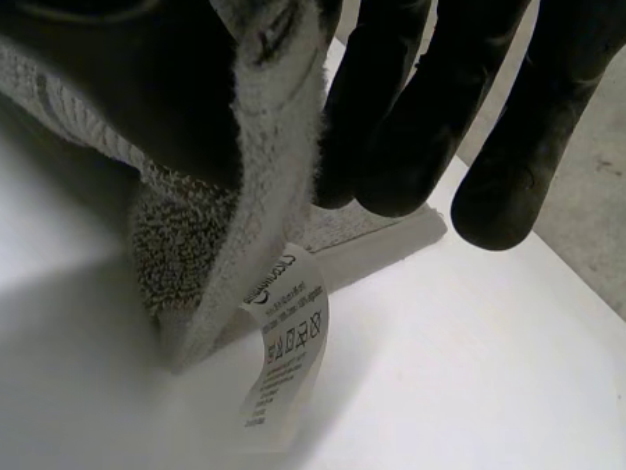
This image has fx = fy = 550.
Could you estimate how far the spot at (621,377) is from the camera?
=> 0.487 m
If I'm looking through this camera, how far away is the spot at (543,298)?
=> 0.486 m
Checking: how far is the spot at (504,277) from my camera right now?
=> 0.458 m
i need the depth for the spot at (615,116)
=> 0.588 m
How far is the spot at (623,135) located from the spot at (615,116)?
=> 0.023 m
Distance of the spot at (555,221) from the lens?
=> 0.639 m
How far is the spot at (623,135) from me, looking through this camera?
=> 0.589 m
